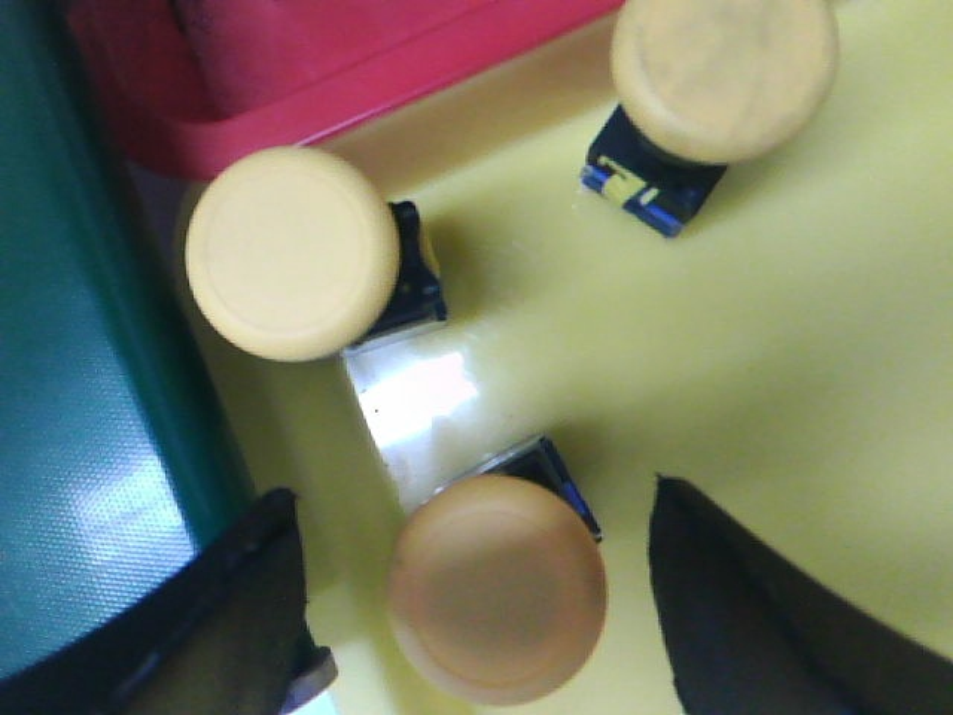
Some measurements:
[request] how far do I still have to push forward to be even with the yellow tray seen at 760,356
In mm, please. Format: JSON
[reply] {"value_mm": 86}
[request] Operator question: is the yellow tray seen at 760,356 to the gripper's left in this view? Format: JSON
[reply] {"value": false}
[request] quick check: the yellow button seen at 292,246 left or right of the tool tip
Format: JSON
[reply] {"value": "left"}
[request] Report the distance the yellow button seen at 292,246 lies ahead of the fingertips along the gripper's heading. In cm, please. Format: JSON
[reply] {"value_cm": 2.9}
